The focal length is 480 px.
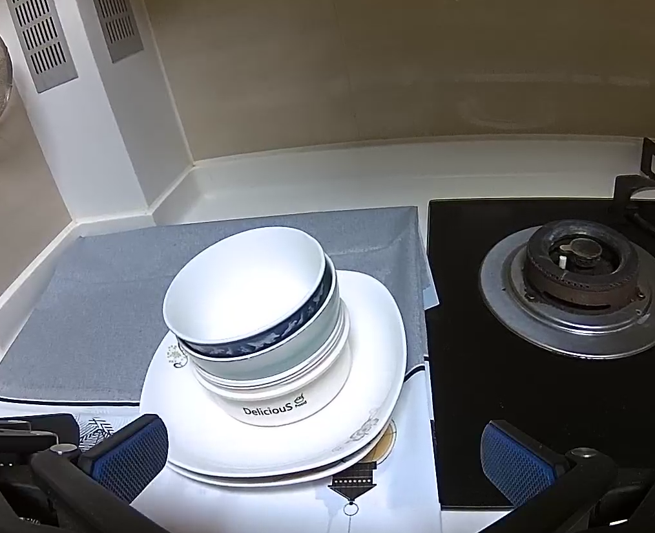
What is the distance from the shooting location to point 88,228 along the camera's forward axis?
65.7cm

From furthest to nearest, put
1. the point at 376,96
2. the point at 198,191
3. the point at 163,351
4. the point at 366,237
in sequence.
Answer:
the point at 198,191 > the point at 376,96 > the point at 366,237 > the point at 163,351

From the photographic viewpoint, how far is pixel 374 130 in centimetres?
66.9

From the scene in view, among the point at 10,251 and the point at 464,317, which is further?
the point at 10,251

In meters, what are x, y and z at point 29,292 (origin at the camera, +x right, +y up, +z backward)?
(-0.402, -0.027, -0.560)

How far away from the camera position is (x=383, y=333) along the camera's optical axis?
1.204 feet

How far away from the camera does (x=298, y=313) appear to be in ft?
0.962

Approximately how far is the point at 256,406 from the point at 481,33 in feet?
1.743

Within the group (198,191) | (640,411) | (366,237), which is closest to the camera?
(640,411)

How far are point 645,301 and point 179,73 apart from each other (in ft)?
2.193

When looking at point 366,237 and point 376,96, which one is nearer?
point 366,237

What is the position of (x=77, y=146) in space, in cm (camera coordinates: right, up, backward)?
(-34.2, 17.1, -58.7)

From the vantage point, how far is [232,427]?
0.344m

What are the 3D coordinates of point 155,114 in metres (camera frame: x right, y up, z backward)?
(-0.247, 0.223, -0.643)

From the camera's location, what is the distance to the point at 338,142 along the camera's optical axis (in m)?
0.689

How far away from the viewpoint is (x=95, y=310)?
541mm

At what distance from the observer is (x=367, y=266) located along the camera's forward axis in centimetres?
51.0

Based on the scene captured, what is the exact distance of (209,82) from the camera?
66.1cm

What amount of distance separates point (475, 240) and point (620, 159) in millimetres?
296

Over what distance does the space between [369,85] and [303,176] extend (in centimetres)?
17.0

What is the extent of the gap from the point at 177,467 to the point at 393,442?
0.158 m

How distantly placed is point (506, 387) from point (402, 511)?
5.20 inches

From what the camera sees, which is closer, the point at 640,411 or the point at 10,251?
the point at 640,411
